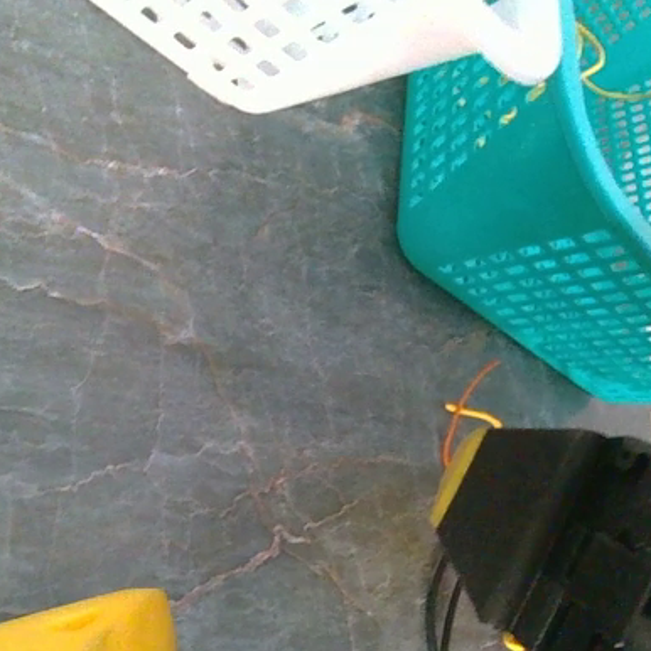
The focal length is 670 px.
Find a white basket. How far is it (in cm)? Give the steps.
Pixel: (270, 37)
Endpoints: (144, 39), (560, 39)
Size in pixels = 560 - 144 = 416 px
Real size: about 12.7 cm
Depth = focal length * real size / size in pixels = 670 * 12.7 / 416 = 20.5 cm
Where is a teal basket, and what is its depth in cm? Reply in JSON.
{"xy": [586, 218], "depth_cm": 22.3}
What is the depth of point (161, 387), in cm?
18.5
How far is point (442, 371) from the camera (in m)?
0.29
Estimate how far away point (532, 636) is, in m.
0.17
